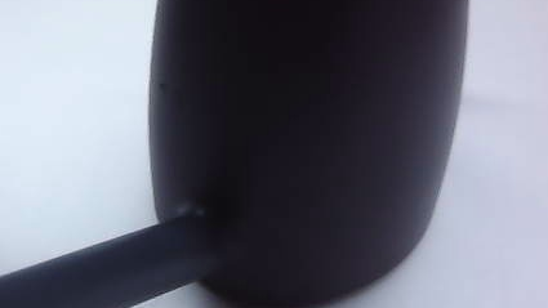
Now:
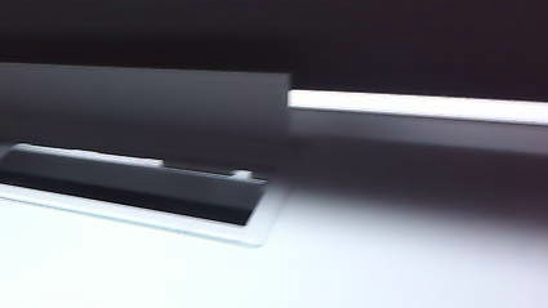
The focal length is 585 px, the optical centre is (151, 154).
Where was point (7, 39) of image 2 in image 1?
out of view
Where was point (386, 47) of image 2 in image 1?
out of view
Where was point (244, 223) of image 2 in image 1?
out of view
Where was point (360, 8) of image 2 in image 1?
out of view
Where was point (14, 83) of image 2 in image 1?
out of view
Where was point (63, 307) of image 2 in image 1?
out of view
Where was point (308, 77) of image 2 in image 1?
out of view
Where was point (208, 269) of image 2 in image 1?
out of view
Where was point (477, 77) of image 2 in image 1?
out of view
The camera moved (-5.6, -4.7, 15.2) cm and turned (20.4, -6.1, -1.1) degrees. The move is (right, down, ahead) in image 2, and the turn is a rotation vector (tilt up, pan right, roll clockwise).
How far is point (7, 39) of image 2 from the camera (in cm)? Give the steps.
Match in image 1: out of view, so can't triangulate
Depth by eye ≈ 54.8 cm
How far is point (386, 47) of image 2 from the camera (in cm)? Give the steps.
Match in image 1: out of view, so can't triangulate
Depth by eye ≈ 38.6 cm
